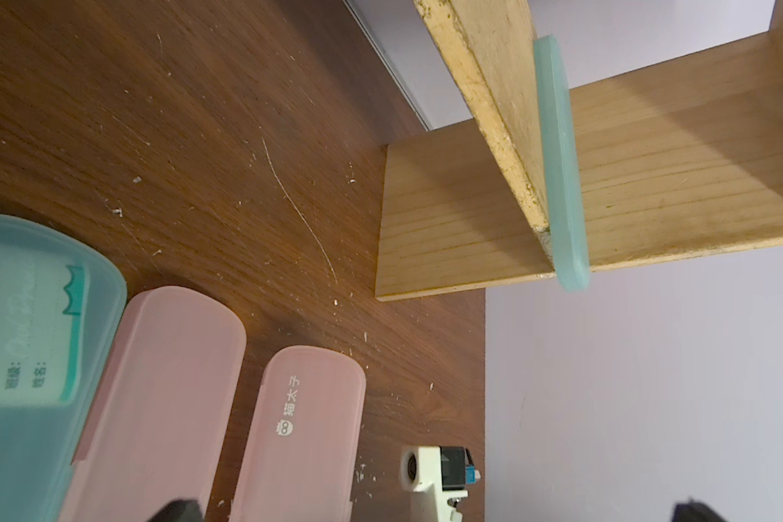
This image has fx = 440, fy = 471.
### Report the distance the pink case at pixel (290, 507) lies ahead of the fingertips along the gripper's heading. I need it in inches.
Around 5.3 in.

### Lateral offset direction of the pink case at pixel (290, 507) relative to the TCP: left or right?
Left.

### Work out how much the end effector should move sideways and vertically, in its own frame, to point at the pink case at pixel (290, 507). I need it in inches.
Left 4.3 in and down 7.3 in.

